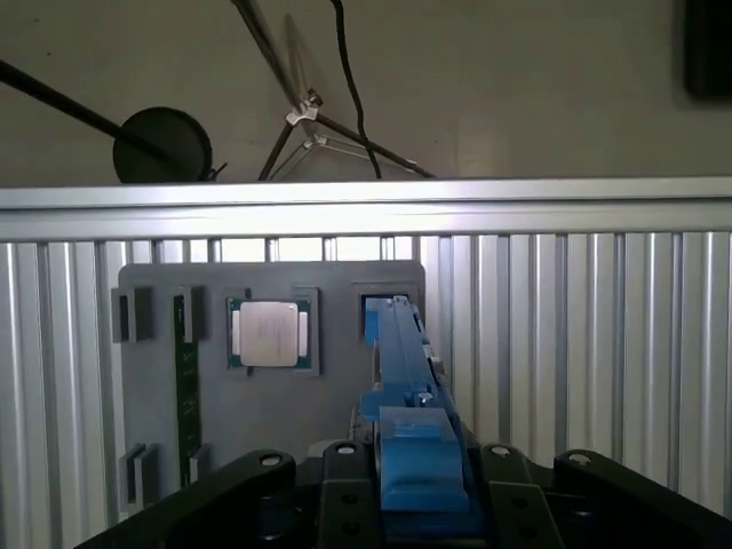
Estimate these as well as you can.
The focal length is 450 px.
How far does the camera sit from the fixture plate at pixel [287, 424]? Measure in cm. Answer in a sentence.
Seen from the camera, the fixture plate at pixel [287, 424] lies at a depth of 30 cm.

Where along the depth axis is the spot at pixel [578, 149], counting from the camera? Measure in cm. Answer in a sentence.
Relative to the camera, the spot at pixel [578, 149] sits at a depth of 111 cm.

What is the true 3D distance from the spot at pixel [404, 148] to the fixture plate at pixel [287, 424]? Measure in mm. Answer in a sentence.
The distance from the spot at pixel [404, 148] to the fixture plate at pixel [287, 424] is 912 mm.

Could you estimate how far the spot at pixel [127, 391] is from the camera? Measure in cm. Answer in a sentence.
The spot at pixel [127, 391] appears at a camera distance of 30 cm.

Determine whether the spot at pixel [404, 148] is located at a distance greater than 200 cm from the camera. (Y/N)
N

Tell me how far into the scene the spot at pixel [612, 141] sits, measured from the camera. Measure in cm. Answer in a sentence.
The distance between the lens and the spot at pixel [612, 141] is 111 cm.

